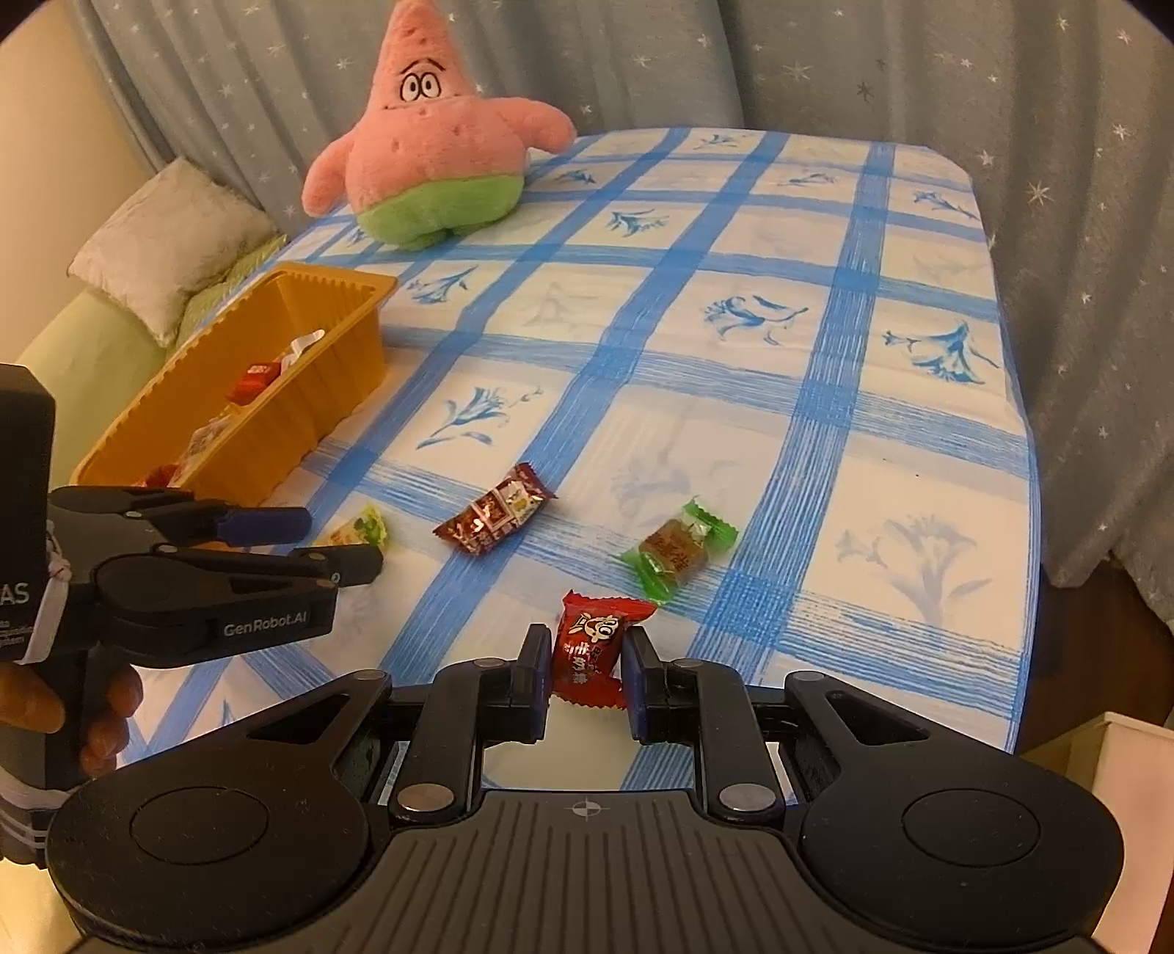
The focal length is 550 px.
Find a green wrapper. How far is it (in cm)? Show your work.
Position in the image: (687, 541)
Edges: (639, 582), (719, 519)
Size in the image = sqrt((719 - 639)**2 + (582 - 519)**2) = 102 px
True size ~ 3.8 cm
Depth = focal length * true size / size in the image = 550 * 3.8 / 102 = 20.5 cm
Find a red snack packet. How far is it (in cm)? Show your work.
Position in the image: (593, 627)
Edges: (589, 705), (611, 597)
Size in the image = sqrt((611 - 589)**2 + (705 - 597)**2) = 110 px
True size ~ 3.0 cm
Depth = focal length * true size / size in the image = 550 * 3.0 / 110 = 15.0 cm
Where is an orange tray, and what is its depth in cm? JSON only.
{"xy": [291, 303], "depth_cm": 39.6}
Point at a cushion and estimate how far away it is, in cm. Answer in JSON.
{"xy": [181, 230], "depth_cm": 90.4}
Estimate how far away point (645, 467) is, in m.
0.244
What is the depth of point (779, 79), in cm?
48.0
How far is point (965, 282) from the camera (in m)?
0.262
